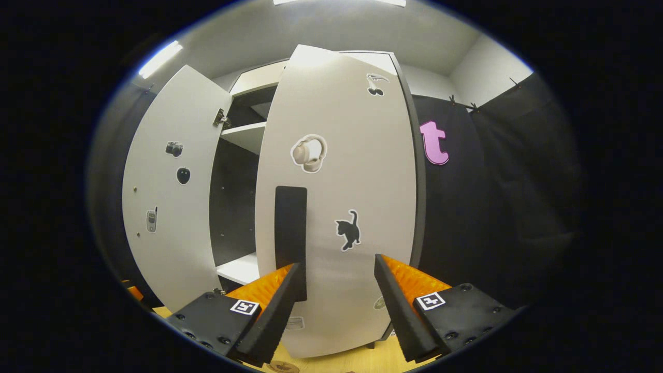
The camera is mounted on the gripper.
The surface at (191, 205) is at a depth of 299 millimeters.
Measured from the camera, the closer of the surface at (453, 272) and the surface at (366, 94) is the surface at (366, 94).
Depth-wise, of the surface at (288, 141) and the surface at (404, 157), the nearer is the surface at (288, 141).
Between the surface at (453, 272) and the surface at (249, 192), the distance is 1146 millimeters.
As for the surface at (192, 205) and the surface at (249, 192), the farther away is the surface at (249, 192).
